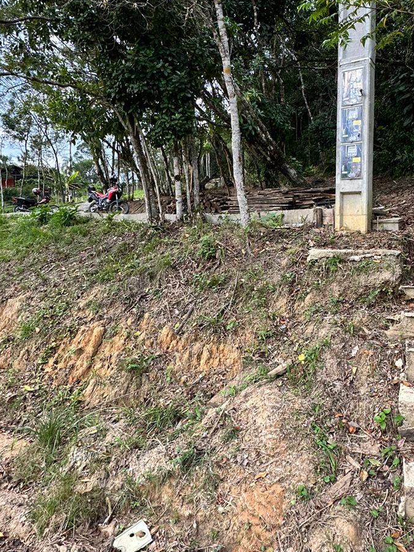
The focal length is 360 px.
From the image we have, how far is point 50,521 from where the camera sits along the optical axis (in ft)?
9.39

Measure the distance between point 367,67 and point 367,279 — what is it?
2284 mm

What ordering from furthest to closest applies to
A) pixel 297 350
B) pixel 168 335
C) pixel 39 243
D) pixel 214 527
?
pixel 39 243, pixel 168 335, pixel 297 350, pixel 214 527

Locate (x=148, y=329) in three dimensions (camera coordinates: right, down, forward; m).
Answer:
(-0.54, 0.50, 3.89)

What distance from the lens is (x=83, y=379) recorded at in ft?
13.2

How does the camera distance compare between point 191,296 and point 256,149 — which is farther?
point 256,149

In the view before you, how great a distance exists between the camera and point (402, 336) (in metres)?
2.49

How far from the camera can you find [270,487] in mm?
2269

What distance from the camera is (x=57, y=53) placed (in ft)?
21.7

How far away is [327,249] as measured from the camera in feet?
11.2

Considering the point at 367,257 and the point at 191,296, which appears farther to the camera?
the point at 191,296

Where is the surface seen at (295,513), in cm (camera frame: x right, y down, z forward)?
(52, 130, 211)

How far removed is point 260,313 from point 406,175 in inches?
207

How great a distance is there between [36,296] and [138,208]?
6216 mm

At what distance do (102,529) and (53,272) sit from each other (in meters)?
3.61

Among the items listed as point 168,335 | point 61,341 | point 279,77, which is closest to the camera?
point 168,335

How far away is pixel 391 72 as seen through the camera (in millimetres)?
6824

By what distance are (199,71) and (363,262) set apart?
4318 millimetres

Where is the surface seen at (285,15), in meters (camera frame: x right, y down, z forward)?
(1.85, -6.13, 7.68)

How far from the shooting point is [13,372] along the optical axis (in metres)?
4.62

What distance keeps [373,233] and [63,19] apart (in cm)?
547

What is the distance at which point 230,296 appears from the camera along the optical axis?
11.8 feet
